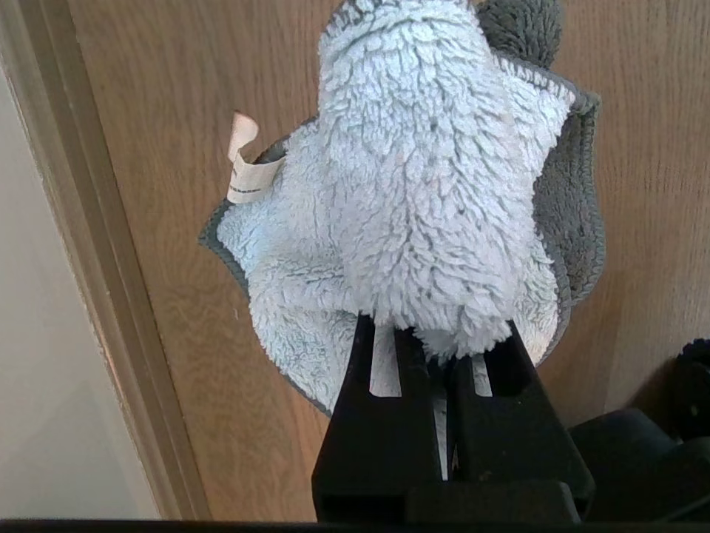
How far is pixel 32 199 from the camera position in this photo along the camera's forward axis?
0.38 meters

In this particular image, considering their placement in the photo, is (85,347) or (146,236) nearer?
(85,347)

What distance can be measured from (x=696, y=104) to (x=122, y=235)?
538 millimetres

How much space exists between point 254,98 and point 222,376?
301mm

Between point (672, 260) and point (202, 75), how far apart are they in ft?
1.58

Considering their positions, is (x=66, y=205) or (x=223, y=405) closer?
(x=66, y=205)

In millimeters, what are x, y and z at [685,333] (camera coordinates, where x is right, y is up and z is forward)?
(362, -73, 505)

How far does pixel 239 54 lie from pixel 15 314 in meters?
0.27

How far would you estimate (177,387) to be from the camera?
0.56 meters

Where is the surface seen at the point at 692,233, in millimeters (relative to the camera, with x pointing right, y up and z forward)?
(335, 33, 460)

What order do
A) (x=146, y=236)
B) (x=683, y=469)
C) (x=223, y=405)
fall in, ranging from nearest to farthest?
(x=683, y=469)
(x=146, y=236)
(x=223, y=405)

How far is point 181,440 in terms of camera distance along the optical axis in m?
0.57

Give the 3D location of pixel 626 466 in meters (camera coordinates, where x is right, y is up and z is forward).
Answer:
(0.221, -0.163, 0.376)

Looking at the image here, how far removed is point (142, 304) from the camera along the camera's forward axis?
0.50 m

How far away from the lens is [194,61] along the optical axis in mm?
419

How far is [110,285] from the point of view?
1.469ft

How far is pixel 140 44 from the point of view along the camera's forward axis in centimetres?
41.6

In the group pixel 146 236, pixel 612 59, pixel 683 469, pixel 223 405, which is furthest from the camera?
pixel 223 405

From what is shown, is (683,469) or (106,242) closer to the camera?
(683,469)

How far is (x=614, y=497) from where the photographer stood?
1.170 ft

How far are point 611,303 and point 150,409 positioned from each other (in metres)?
0.49

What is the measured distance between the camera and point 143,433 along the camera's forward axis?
503mm

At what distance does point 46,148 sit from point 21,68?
57 mm
